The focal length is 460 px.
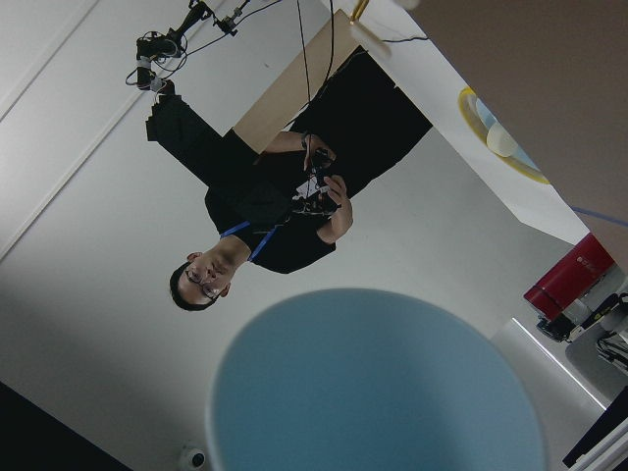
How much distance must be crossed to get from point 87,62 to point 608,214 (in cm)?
238.2

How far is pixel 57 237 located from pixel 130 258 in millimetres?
390

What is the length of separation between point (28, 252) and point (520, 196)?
7.943 feet

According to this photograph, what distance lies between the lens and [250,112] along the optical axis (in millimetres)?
1142

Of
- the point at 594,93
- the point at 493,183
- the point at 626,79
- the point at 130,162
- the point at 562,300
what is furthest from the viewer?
the point at 130,162

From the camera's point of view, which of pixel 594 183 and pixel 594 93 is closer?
pixel 594 93

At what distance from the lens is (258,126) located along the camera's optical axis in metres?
1.15

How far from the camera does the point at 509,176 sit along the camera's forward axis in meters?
1.13

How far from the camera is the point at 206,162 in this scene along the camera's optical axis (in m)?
1.16

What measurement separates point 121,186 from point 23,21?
88.8 cm

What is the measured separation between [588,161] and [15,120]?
256.3cm

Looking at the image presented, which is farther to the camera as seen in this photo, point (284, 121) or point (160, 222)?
point (160, 222)

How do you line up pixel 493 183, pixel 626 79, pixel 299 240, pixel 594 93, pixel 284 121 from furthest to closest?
pixel 299 240 → pixel 493 183 → pixel 284 121 → pixel 594 93 → pixel 626 79

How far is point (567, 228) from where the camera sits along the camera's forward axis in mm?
1102

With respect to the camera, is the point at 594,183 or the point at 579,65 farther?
the point at 594,183

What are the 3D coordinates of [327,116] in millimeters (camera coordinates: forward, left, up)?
(1650, -48, 439)

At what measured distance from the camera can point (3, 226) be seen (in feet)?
7.81

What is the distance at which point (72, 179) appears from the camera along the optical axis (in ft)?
7.78

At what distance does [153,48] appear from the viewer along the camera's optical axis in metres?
1.14

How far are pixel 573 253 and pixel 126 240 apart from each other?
2244mm

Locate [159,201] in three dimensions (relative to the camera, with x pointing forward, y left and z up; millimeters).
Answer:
(2454, 833, 193)

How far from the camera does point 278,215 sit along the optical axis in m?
1.22

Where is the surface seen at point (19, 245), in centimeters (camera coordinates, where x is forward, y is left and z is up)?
(242.2, 157.3, -4.5)
